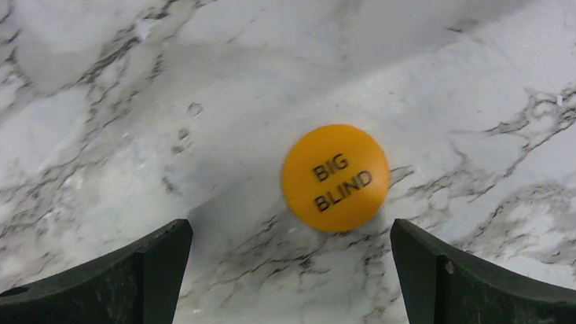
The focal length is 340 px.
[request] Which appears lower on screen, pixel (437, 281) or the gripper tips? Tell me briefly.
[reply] Pixel (437, 281) is lower in the picture.
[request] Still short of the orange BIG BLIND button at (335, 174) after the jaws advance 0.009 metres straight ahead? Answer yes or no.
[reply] Yes
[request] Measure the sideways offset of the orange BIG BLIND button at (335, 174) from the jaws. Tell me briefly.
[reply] About 0.019 metres to the right, I think.
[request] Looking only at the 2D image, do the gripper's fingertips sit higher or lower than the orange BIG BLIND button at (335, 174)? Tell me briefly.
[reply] The gripper's fingertips are lower in the 2D image.
